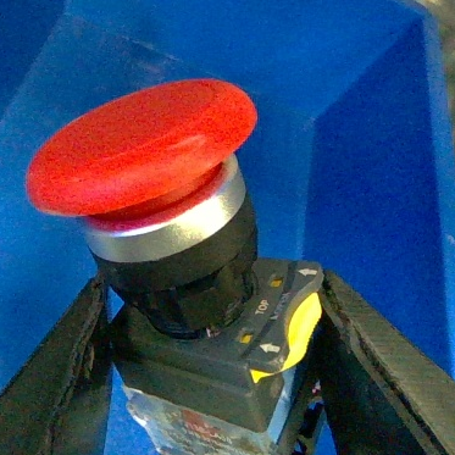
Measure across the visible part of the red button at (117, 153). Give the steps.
True span ≈ 3.8 cm
Edge pixels: (25, 185), (255, 108)
Span in pixels = √((255 - 25)² + (185 - 108)²) = 243 px
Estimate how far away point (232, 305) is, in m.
0.079
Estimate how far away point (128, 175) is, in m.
0.067
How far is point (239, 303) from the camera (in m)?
0.081
